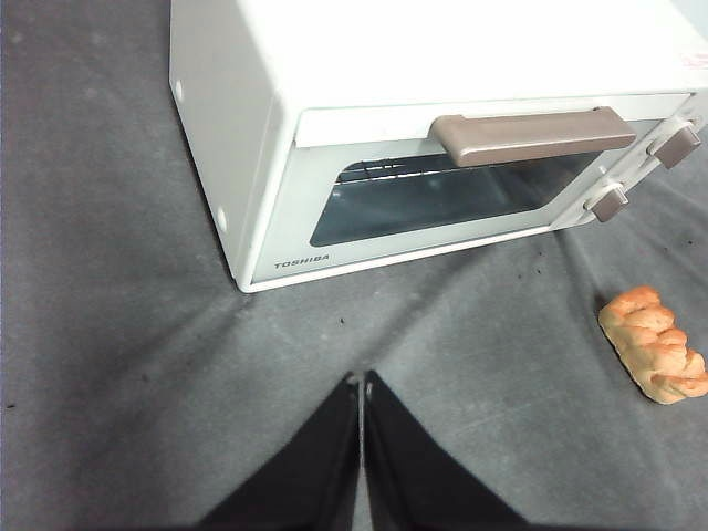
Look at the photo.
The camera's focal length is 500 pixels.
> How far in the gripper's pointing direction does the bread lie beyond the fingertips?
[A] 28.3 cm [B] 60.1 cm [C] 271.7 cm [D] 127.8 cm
[A]
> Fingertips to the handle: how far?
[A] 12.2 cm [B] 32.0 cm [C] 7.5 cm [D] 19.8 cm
[D]
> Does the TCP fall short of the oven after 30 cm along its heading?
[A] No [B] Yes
[A]
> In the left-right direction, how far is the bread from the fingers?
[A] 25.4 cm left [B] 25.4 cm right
[B]
